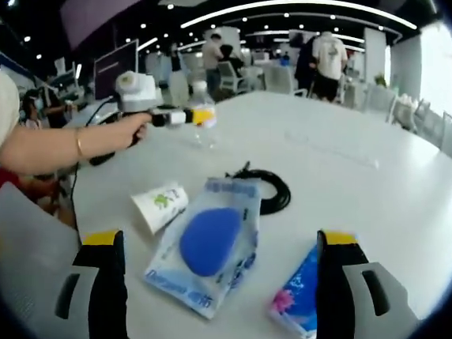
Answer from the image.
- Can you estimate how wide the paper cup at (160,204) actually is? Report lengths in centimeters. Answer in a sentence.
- The true width of the paper cup at (160,204) is 5.3 centimeters.
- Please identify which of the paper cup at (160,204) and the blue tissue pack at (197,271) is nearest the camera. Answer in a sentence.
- Between the paper cup at (160,204) and the blue tissue pack at (197,271), the one closer to the camera is the blue tissue pack.
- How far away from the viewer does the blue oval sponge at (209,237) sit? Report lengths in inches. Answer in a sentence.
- Measured from the camera, the blue oval sponge at (209,237) is 8.4 inches away.
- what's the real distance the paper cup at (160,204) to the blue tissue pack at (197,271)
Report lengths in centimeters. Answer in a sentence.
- As the crow flies, the paper cup at (160,204) to the blue tissue pack at (197,271) is 10.7 centimeters.
